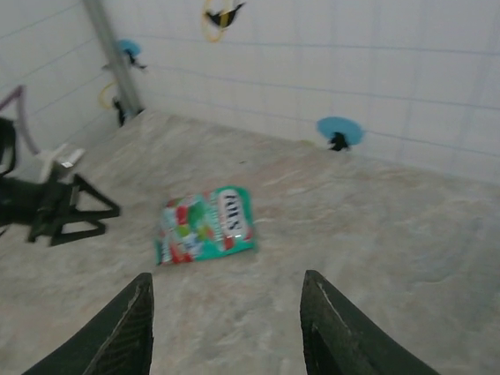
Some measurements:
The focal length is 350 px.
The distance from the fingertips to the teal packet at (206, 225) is 0.441 metres.
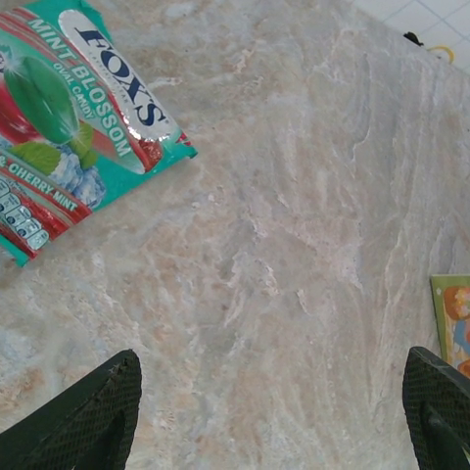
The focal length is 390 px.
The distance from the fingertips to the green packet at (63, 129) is 0.204 metres.
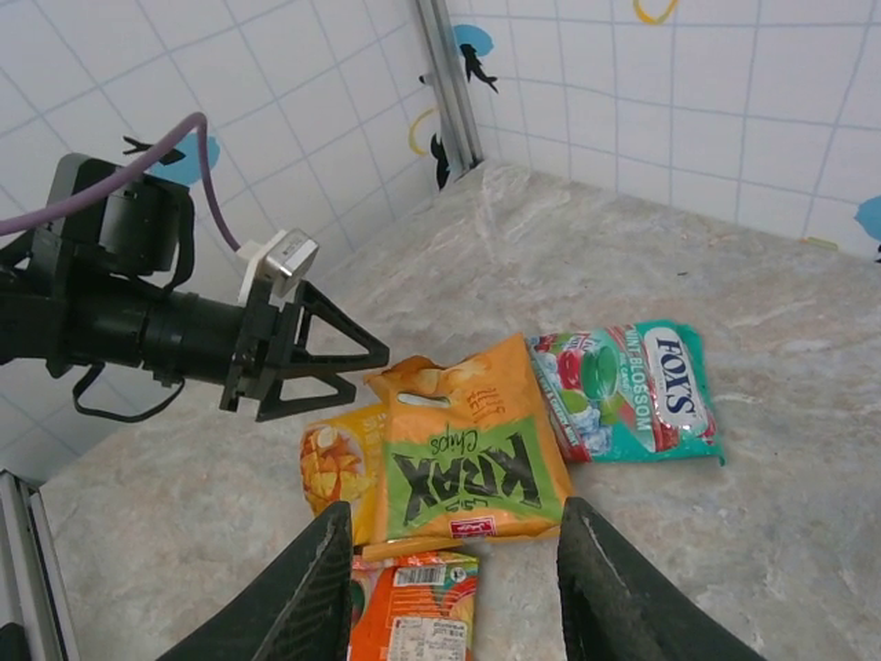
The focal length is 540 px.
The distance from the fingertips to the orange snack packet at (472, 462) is 0.297 metres.
